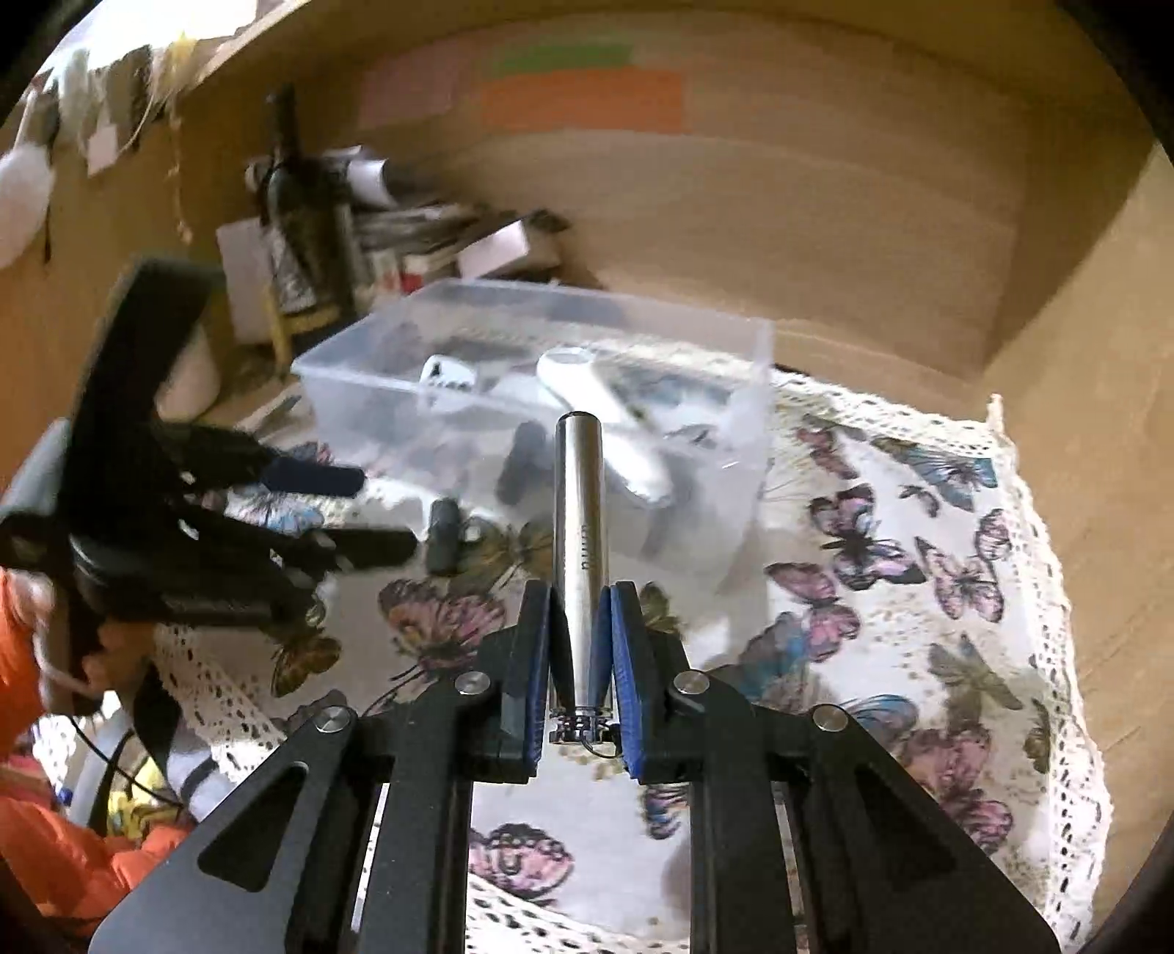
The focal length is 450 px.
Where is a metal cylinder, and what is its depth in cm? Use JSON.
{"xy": [580, 541], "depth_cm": 12.5}
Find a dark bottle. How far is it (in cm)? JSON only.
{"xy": [299, 216], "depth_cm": 28.1}
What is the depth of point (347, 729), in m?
0.063
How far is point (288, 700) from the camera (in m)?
0.151
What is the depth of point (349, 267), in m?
0.354
